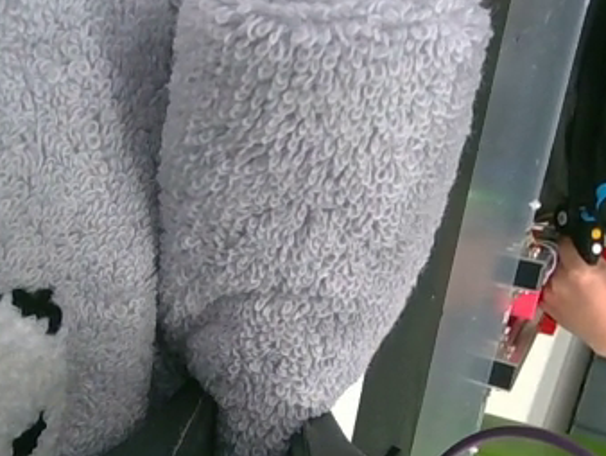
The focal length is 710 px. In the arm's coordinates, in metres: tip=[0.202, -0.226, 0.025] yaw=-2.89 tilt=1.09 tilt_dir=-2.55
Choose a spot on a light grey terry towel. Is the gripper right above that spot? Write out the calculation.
Light grey terry towel: at (323, 81)
Spot straight below the gripper: (184, 369)
Offset right in the image ~ -0.008 m, after correcting for the viewing angle (in raw pixels, the point is right of the landing spot)
Offset up in the image ~ 0.070 m
Image right, in the arm's axes = (cos(yaw), sin(yaw)) = (cos(-2.89), sin(-2.89)) = (-0.969, -0.249)
Image up, in the arm's axes = (-sin(yaw), cos(yaw)) = (0.249, -0.969)
Move = offset right * image right + offset up * image up = -0.008 * (-0.969, -0.249) + 0.070 * (0.249, -0.969) = (0.025, -0.066) m
Goal = tip + move = (0.202, -0.226) + (0.025, -0.066) = (0.227, -0.292) m
Length of the move = sqrt(0.025**2 + (-0.066)**2) = 0.071 m
Lined up (within 0.02 m)? 0.071 >= 0.02, so no
